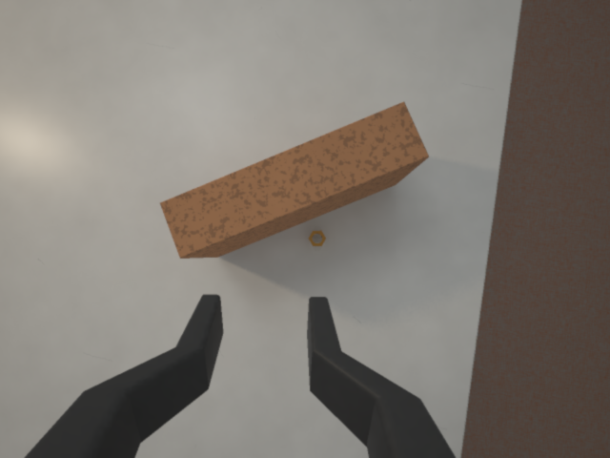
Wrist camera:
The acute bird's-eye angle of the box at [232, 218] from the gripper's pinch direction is 23°.
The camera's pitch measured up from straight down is 4°.
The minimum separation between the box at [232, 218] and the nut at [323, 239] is 0.5 in.
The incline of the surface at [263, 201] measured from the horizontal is 0°.
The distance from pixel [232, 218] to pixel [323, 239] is 4.8 in.
